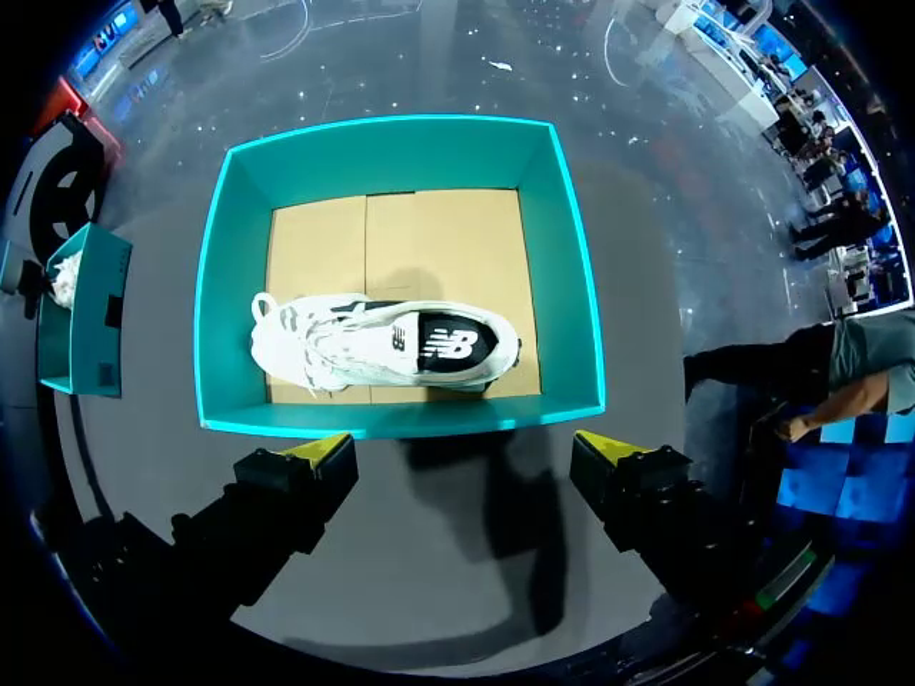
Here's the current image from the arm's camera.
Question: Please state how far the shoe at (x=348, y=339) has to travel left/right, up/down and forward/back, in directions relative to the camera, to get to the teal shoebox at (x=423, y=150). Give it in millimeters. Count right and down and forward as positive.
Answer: (59, -212, 42)

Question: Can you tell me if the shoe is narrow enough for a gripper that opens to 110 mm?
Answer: yes

